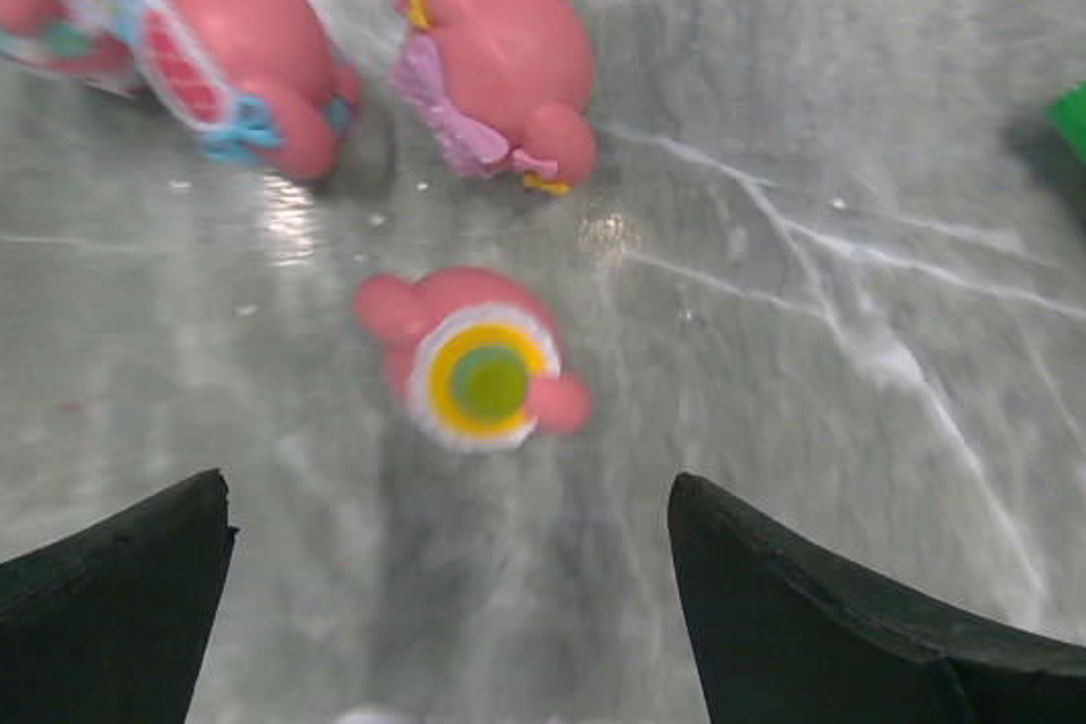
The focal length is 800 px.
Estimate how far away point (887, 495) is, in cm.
22.8
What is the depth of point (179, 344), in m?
0.23
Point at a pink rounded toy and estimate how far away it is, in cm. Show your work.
Position in the image: (493, 64)
Endpoints: (395, 66), (590, 69)
Apparent size = √((590 − 395)² + (69 − 66)²) = 195 px
True size ≈ 4.2 cm
Distance = focal length × true size / apparent size = 800 × 4.2 / 195 = 17.2 cm
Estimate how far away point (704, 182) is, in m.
0.22
